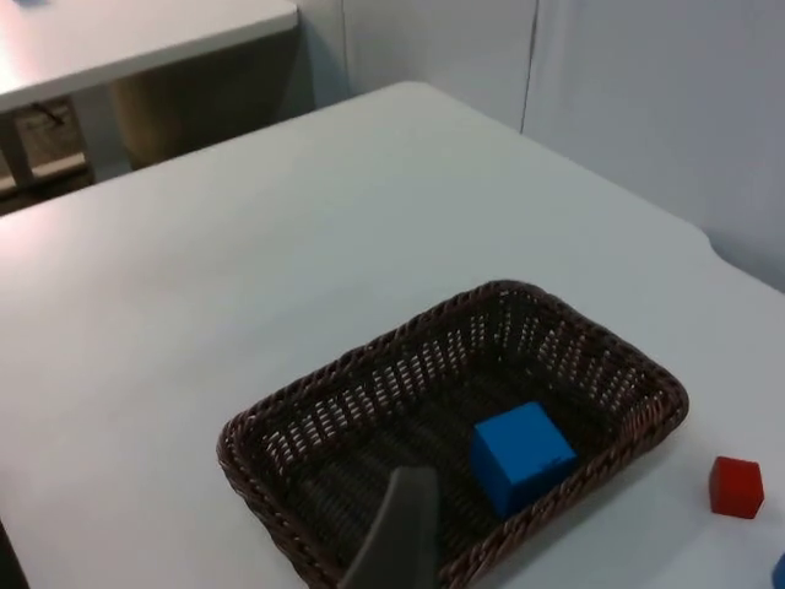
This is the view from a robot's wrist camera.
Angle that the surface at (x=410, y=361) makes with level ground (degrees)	70°
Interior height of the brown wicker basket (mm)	63 mm
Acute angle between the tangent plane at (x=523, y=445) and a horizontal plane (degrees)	3°
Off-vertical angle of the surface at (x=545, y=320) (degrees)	19°
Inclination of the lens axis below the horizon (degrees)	40°
